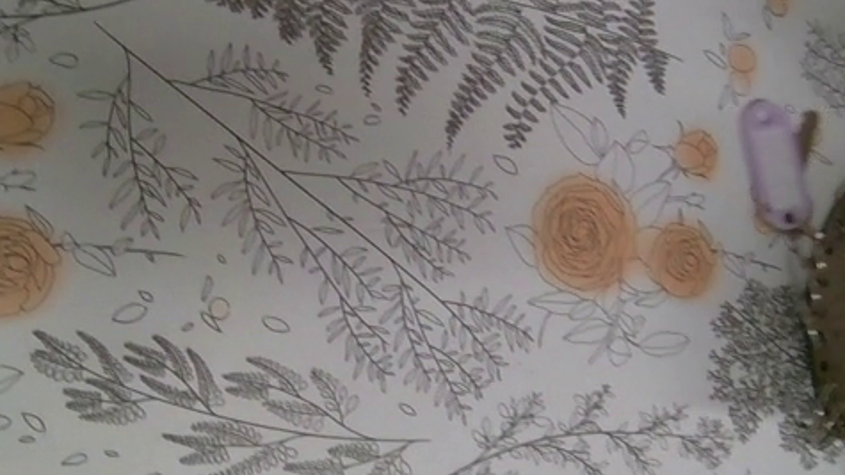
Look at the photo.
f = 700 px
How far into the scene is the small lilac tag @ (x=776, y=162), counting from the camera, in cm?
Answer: 26.2 centimeters.
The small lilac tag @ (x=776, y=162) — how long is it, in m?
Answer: 0.050 meters.
